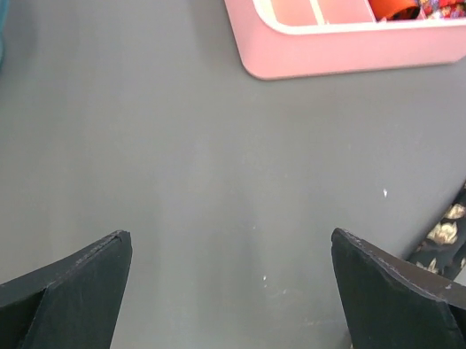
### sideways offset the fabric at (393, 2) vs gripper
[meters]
Something like 0.152 meters right.

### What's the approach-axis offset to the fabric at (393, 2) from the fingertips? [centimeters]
Something like 26.4 centimeters.

